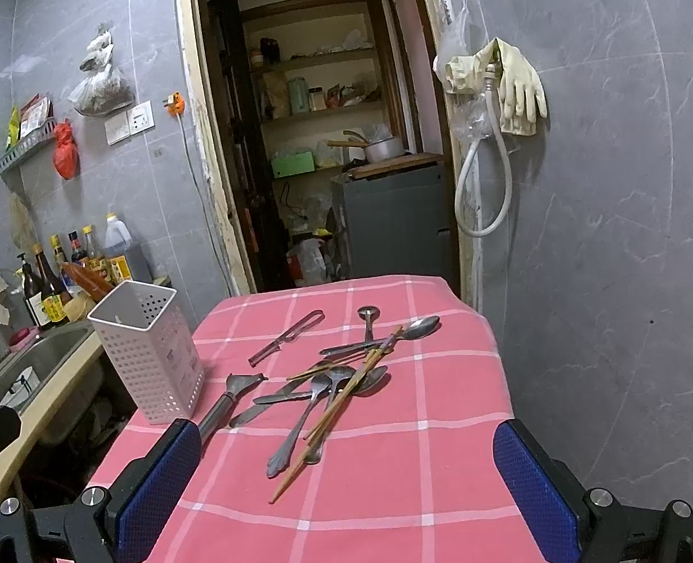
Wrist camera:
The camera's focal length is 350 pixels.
The vector from the surface at column 256, row 168 to the surface at column 624, row 455 has a length of 187.7 cm.
Relative to the camera, the surface at column 624, row 455 sits at a depth of 46.4 cm.
Relative to the camera, the surface at column 256, row 168 sits at a depth of 172.6 cm.
